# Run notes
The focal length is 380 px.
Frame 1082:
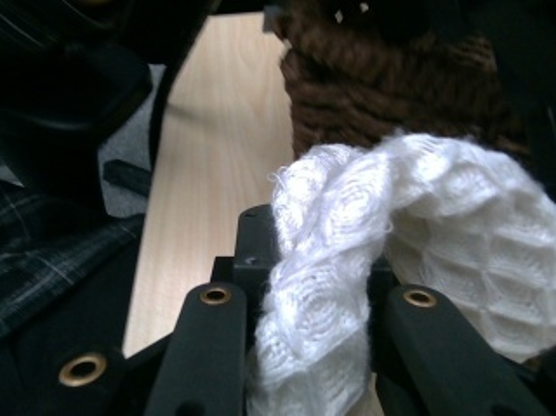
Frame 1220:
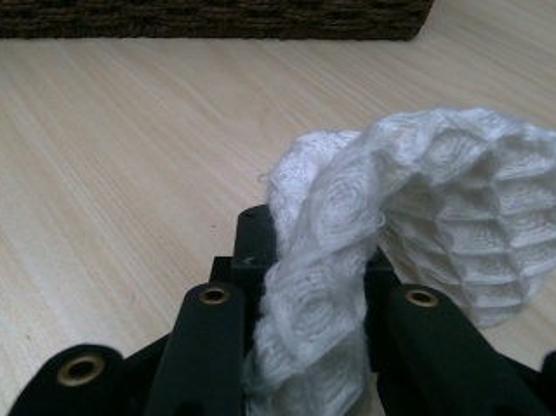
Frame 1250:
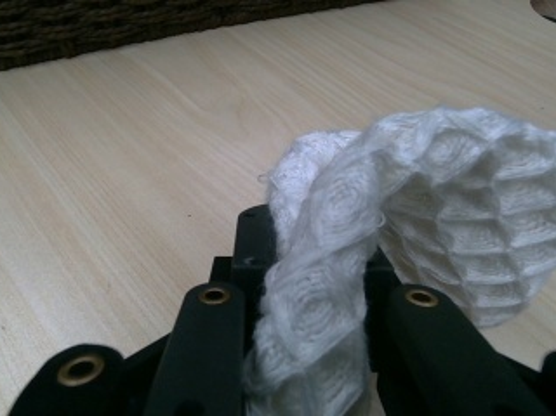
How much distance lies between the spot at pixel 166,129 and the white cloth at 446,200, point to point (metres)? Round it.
0.16 meters.
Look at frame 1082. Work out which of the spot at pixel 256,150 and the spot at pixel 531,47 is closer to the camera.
The spot at pixel 531,47.
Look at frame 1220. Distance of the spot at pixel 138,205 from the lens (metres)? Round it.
0.18 meters.
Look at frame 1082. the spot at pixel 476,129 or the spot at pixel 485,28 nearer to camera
The spot at pixel 485,28.
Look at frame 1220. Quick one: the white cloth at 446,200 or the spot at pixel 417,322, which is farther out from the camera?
The white cloth at 446,200.
